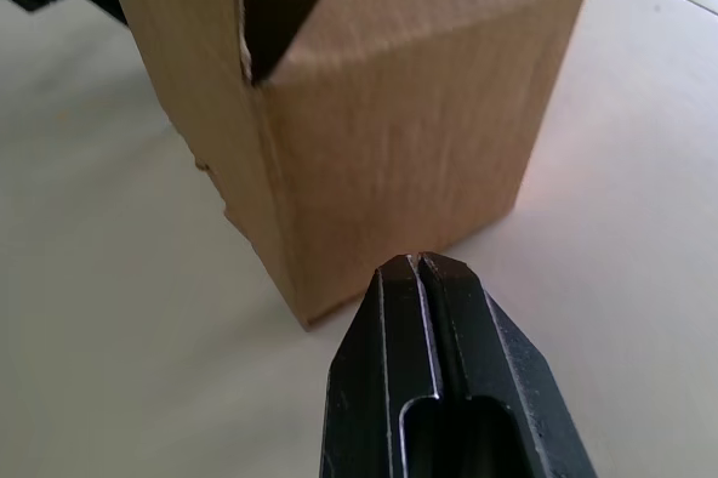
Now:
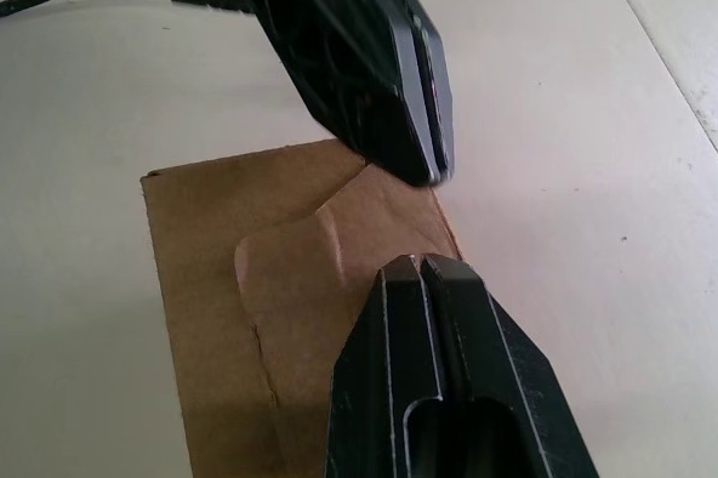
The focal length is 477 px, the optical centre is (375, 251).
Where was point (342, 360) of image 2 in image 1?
on the gripper
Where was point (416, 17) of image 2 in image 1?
out of view
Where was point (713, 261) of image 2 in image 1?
[616, 21]
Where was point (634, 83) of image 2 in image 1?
out of view
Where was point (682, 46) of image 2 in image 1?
out of view
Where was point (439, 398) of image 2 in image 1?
on the gripper
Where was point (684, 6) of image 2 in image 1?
out of view
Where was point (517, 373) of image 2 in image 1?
on the gripper
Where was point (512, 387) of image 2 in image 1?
on the gripper
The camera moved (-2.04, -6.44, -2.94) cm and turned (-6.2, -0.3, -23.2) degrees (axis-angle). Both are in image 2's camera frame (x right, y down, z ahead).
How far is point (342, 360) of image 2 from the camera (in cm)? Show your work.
Same point in image 1: it moves with the camera, so can't triangulate
Depth ≈ 6.8 cm
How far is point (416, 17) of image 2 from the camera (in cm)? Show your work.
Same point in image 1: out of view, so can't triangulate
Depth ≈ 9.3 cm
